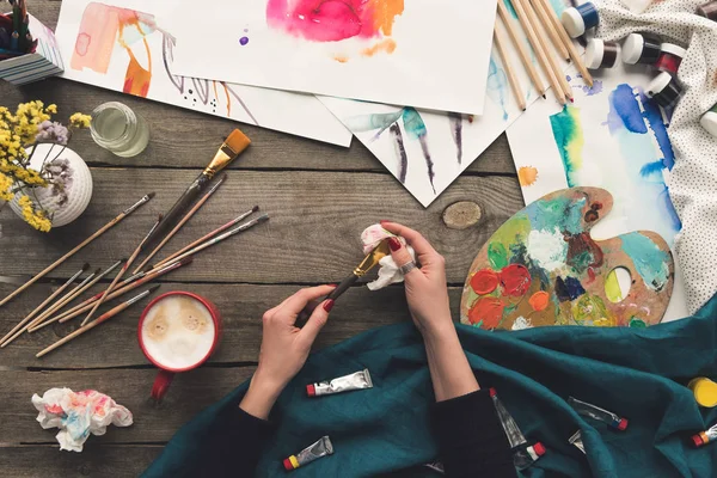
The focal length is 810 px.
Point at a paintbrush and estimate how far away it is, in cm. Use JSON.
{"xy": [114, 293], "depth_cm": 90.6}
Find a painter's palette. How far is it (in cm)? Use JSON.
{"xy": [565, 269], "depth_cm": 92.7}
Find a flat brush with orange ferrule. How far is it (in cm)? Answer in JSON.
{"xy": [201, 182], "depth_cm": 91.3}
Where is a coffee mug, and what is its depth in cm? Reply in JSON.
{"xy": [178, 335], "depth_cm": 87.4}
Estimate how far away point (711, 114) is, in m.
0.921
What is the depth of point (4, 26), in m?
0.848
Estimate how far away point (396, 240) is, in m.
0.872
